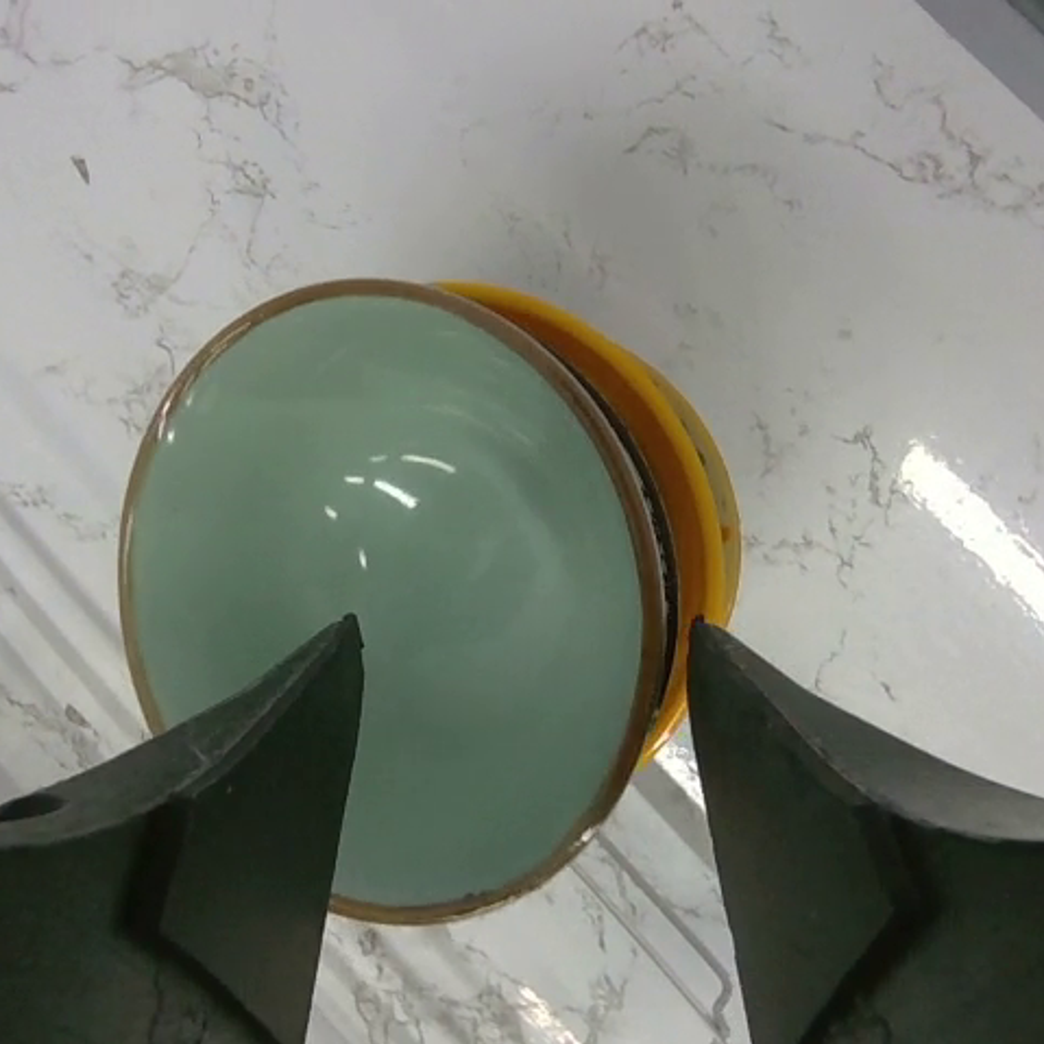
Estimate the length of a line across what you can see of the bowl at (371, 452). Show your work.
Actual size ~ 11.4 cm
Edge pixels: (184, 372), (614, 802)
Apparent size = sqrt((614 - 184)**2 + (802 - 372)**2) = 608 px
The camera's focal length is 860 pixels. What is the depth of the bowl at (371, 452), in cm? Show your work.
Distance from the camera = focal length * actual size / apparent size = 860 * 11.4 / 608 = 16.1 cm
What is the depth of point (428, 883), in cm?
15.6
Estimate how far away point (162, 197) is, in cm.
31.6
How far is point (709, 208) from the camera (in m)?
0.252
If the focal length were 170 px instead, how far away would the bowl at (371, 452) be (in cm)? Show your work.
Distance from the camera = focal length * actual size / apparent size = 170 * 11.4 / 608 = 3.2 cm
